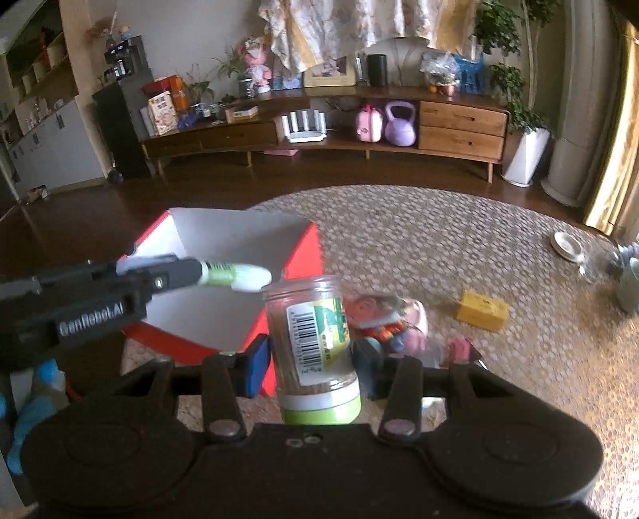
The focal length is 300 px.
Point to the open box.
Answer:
[224, 256]

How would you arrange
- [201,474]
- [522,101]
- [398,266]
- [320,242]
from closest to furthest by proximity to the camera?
[201,474], [398,266], [320,242], [522,101]

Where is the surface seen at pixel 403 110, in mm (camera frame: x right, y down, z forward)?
(492, -883, 1409)

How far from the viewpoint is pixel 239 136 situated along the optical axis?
1713mm

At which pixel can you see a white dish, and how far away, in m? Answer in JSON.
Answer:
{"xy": [567, 244], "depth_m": 0.430}

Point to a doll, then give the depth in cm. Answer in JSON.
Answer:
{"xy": [383, 319], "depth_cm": 34.6}

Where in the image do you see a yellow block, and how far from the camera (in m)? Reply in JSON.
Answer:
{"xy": [482, 310], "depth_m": 0.340}

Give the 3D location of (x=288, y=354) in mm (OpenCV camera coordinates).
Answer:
(-11, 35, 123)

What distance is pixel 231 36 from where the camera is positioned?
147.9 cm

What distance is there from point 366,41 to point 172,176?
167.9 cm

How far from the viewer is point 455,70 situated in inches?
48.34

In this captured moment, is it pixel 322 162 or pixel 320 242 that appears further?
pixel 322 162

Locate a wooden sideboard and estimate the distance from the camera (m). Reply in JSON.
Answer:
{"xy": [461, 130], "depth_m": 1.325}

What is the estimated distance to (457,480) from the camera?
3.9 cm

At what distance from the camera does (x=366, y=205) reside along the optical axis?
581mm

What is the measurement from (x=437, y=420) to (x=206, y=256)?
1.474ft

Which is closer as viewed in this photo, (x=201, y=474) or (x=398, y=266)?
(x=201, y=474)

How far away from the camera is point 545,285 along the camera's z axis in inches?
15.11

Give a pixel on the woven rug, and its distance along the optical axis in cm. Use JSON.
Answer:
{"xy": [439, 240], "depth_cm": 48.6}

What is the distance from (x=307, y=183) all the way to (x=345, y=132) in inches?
17.87

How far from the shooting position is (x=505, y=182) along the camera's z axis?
1488 millimetres

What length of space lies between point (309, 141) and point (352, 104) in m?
0.398

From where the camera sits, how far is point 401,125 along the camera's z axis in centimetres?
143.2
